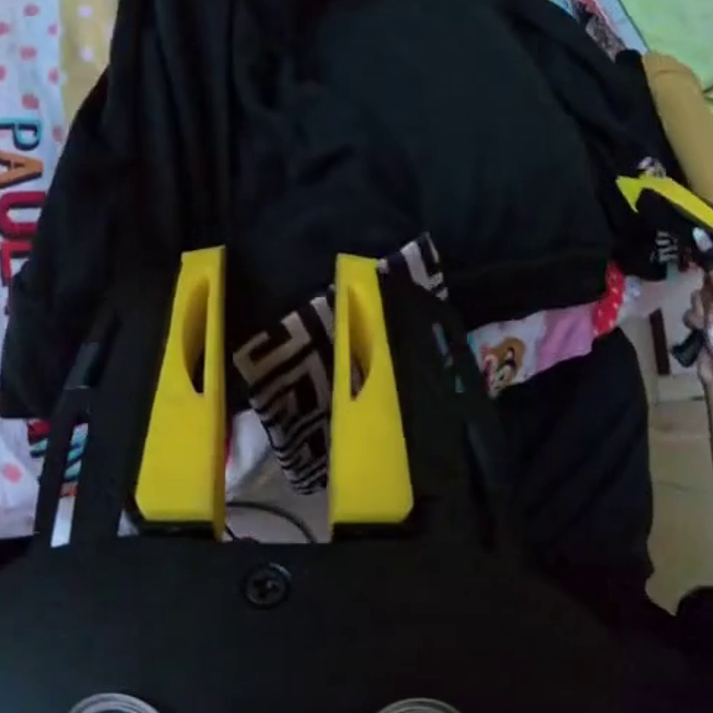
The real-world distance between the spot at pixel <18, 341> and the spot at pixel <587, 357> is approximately 545 millimeters.
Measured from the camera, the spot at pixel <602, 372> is 474 millimeters away.
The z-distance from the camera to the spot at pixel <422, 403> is 86 millimeters.
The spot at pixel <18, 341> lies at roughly 116 millimeters from the camera.
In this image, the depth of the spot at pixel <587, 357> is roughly 480 millimeters.
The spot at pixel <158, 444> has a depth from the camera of 70 millimeters.
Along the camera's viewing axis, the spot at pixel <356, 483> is 73 millimeters out.
